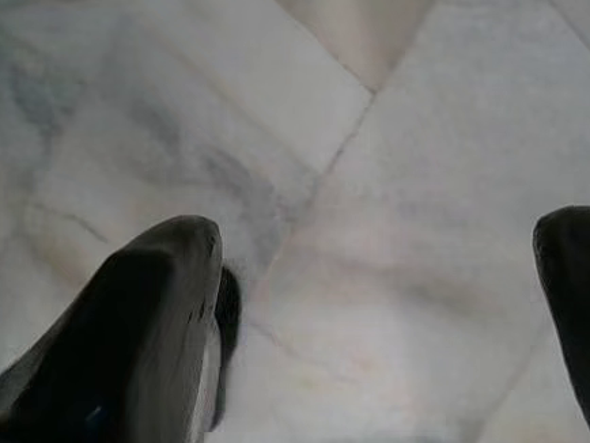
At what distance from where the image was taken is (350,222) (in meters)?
0.638

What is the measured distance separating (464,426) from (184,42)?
560 mm

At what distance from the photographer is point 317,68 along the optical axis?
0.630 metres

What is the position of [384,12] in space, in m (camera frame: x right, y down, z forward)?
(0.102, -0.239, 0.627)

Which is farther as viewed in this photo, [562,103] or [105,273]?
[562,103]

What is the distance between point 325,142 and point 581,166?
0.996 ft

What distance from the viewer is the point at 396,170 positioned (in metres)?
0.635

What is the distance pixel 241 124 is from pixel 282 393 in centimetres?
31.9

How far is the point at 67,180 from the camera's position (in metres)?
0.637

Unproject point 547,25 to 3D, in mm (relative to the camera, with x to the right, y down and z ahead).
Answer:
(293, -228, 627)

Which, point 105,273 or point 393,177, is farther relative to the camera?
point 393,177

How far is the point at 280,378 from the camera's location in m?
0.647

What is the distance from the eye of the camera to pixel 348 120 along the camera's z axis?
24.89 inches

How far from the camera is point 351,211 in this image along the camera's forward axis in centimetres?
63.7

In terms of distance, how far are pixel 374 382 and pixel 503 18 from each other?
1.480ft

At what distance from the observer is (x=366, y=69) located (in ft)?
2.066

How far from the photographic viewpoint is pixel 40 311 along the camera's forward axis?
644 millimetres

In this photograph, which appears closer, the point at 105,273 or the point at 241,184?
the point at 105,273

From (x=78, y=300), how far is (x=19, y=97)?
0.649 m

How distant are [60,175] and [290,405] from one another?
0.378 meters

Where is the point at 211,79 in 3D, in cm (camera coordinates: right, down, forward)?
(-9.5, -16.2, 63.2)
